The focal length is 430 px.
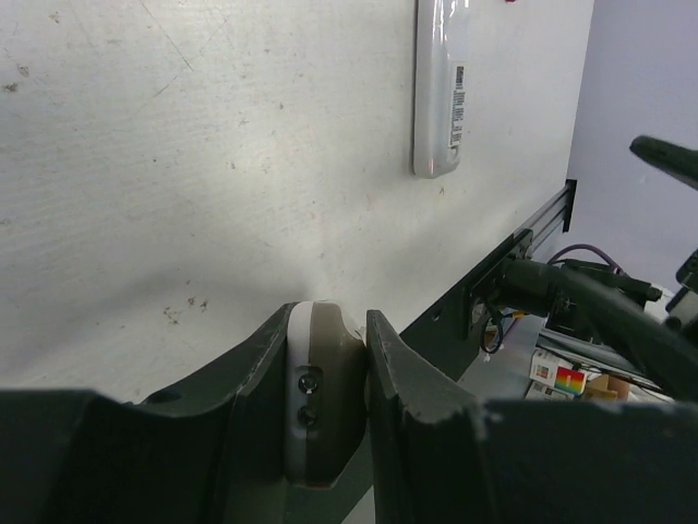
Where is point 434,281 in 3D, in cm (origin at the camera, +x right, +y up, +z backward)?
(8.0, -1.3, -39.2)

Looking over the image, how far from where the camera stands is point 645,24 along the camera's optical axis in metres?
0.572

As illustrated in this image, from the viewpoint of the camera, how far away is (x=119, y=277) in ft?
0.544

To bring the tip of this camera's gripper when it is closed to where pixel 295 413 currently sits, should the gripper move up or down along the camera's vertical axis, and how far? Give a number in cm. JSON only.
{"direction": "down", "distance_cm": 1.9}

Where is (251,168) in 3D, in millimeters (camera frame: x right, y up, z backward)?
(-45, 46, -202)

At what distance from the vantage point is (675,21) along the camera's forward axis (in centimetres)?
55.3

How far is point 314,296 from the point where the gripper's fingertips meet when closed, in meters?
0.113

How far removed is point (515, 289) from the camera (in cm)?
49.9

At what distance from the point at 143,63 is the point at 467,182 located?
304 millimetres

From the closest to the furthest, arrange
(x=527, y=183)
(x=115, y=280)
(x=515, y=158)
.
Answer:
1. (x=115, y=280)
2. (x=515, y=158)
3. (x=527, y=183)

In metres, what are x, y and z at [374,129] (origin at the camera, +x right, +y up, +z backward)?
(0.017, 0.086, -0.267)

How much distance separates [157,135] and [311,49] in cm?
9.3

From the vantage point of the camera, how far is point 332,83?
0.230 metres

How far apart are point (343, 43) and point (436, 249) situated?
0.655 ft

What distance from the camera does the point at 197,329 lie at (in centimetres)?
20.1

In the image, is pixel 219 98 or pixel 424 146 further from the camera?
pixel 424 146

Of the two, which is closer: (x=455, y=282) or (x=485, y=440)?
(x=485, y=440)

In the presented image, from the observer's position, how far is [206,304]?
20.1 centimetres

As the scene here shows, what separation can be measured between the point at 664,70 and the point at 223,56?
0.655m

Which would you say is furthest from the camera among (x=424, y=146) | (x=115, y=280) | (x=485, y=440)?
(x=424, y=146)

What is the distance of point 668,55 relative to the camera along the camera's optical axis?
0.570 meters

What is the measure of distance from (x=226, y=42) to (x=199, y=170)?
0.178ft

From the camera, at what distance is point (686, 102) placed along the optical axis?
0.577 metres

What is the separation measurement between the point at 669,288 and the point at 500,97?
0.509 metres

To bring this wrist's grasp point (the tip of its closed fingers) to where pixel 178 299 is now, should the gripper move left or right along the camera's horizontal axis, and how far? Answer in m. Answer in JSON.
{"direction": "left", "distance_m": 0.069}

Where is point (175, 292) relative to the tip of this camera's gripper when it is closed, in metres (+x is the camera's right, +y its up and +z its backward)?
(-0.070, 0.006, -0.037)

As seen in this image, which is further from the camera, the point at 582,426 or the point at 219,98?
the point at 219,98
